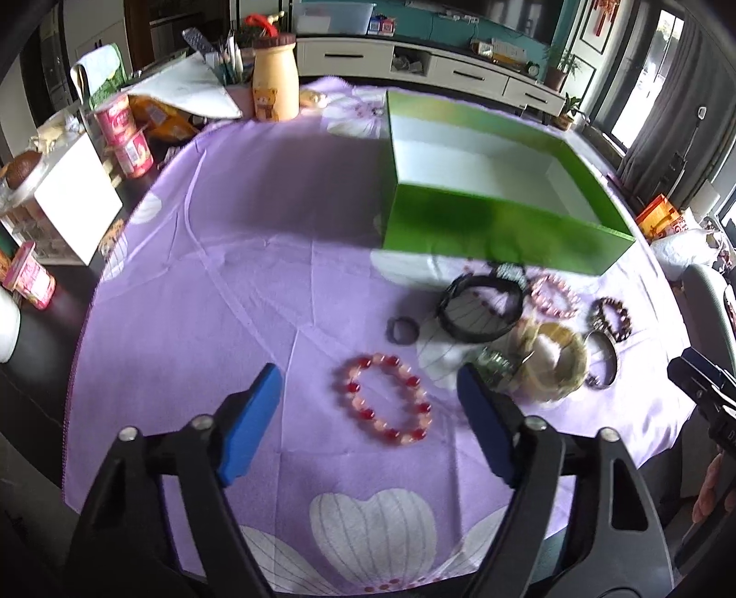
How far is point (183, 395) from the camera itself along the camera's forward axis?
159 millimetres

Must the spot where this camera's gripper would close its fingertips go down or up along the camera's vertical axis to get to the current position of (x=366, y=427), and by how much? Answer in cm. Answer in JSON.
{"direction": "down", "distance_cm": 5.3}

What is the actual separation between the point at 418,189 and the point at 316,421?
16.8 cm

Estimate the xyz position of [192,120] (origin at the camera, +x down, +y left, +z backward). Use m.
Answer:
(-0.274, 0.280, -0.326)

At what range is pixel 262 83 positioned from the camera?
0.30m

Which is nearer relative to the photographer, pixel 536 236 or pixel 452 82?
pixel 536 236

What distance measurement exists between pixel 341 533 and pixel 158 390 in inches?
6.33

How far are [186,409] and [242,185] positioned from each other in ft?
0.76

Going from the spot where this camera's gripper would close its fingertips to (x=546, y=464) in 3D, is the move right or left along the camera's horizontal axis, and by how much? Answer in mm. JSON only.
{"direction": "right", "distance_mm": 46}

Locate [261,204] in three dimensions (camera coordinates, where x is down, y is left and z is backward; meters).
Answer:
(-0.086, 0.106, -0.259)

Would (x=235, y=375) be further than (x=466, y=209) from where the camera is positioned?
No

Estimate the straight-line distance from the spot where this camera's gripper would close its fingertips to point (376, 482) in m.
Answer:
0.09

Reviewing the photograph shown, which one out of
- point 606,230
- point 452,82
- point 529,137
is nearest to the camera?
point 606,230

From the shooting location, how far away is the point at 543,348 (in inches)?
8.25

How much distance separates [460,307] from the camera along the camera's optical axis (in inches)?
8.76

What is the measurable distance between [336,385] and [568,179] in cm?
40.9

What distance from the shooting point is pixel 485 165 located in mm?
343

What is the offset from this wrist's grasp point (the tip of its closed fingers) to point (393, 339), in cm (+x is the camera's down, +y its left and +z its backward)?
(0.0, -1.9, -7.1)

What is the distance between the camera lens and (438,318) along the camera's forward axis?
214mm

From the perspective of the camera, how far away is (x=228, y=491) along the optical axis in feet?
0.43

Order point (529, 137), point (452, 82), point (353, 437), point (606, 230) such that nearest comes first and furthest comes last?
point (353, 437)
point (606, 230)
point (529, 137)
point (452, 82)

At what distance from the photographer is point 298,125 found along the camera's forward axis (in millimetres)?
353

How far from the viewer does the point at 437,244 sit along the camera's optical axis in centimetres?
23.2

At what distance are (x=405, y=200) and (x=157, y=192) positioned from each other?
0.30 meters

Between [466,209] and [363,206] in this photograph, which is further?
[363,206]

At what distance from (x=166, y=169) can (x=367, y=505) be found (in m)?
0.42

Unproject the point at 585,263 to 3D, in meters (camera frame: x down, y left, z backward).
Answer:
(-0.031, -0.239, -0.242)
